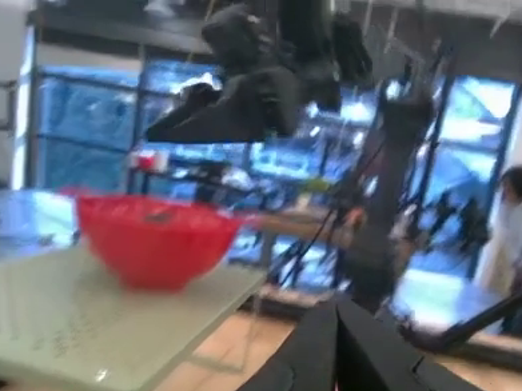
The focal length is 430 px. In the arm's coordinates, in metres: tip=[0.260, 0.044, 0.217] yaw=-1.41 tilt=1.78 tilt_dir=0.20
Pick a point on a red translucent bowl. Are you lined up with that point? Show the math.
Red translucent bowl: pixel (159, 240)
Spot straight below the gripper: below the picture
Offset right in the picture ≈ -0.118 m
Offset up in the picture ≈ 0.223 m
Picture right, in the arm's axes = (cos(yaw), sin(yaw)) = (cos(-1.41), sin(-1.41)) = (0.160, -0.987)
Picture up, in the arm's axes = (-sin(yaw), cos(yaw)) = (0.987, 0.160)
Move = offset right × picture right + offset up × picture up = -0.118 × (0.160, -0.987) + 0.223 × (0.987, 0.160) = (0.201, 0.152) m
New position = tip + move = (0.260, 0.044) + (0.201, 0.152) = (0.461, 0.196) m
Length of the move = √(0.201² + 0.152²) = 0.252 m
Lined up (within 0.02 m)? 0.252 ≥ 0.02, so no
